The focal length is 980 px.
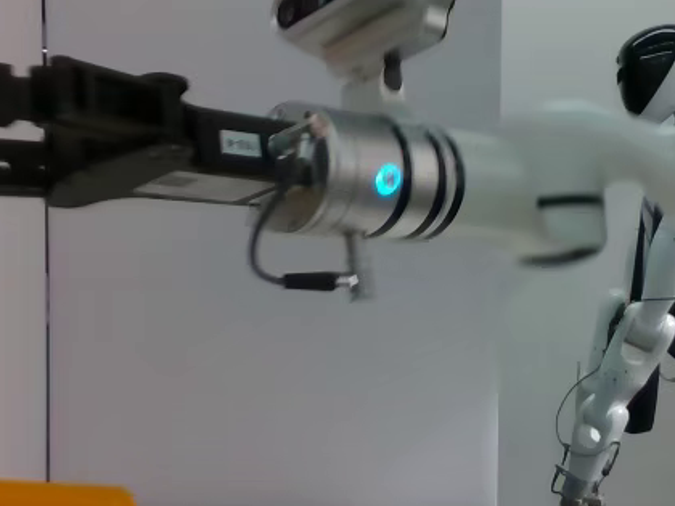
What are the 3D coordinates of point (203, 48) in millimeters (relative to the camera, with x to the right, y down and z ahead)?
(-115, -176, 851)

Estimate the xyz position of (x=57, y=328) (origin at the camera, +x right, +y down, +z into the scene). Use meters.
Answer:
(-0.249, 0.068, 0.883)

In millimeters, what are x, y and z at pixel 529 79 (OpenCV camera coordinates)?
(459, -415, 2340)

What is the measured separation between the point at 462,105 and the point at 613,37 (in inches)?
64.31

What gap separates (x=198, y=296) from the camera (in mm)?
859

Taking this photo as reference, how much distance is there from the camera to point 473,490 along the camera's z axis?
82.0cm

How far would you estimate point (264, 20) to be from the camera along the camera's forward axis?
2.752ft

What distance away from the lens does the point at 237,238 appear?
0.851m

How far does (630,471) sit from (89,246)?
1747 millimetres

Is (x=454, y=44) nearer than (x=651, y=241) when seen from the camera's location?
Yes

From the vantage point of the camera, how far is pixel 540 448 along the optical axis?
2.353m

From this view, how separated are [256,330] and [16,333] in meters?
0.199

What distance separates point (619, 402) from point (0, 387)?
1280 mm

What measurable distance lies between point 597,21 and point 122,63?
1692mm

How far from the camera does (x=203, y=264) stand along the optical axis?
85.7cm

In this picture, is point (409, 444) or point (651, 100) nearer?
point (409, 444)

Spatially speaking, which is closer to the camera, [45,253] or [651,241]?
[45,253]

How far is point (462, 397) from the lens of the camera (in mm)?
820

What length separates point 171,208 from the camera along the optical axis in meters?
0.861

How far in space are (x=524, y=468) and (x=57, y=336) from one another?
66.83 inches

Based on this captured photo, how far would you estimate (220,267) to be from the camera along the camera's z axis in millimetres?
854
